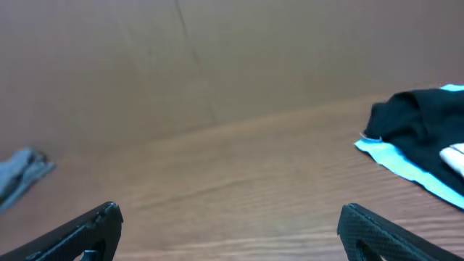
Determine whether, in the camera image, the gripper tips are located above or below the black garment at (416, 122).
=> below
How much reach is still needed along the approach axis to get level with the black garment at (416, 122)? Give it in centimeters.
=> 25.5 cm
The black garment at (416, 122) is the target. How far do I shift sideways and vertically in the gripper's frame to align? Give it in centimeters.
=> 28.0 cm right, 6.5 cm down
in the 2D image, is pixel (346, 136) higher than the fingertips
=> yes
